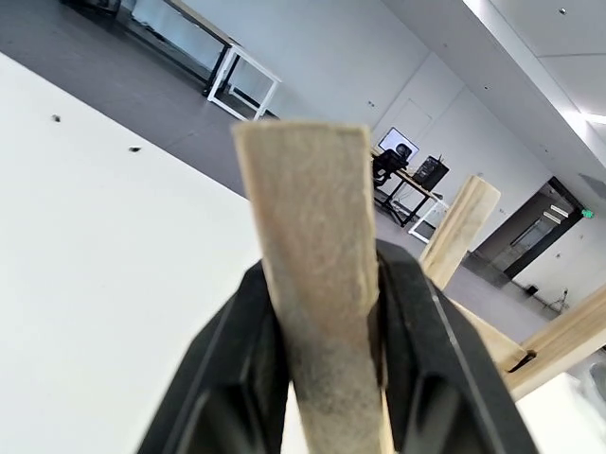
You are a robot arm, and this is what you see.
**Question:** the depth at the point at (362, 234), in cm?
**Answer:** 6.2

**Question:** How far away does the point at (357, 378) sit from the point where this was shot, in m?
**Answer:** 0.069

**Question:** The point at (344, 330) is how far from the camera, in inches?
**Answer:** 2.6

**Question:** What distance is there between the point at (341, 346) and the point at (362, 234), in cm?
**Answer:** 2.7

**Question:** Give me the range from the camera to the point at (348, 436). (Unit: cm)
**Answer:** 7.8

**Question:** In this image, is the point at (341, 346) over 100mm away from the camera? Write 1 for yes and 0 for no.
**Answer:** 0

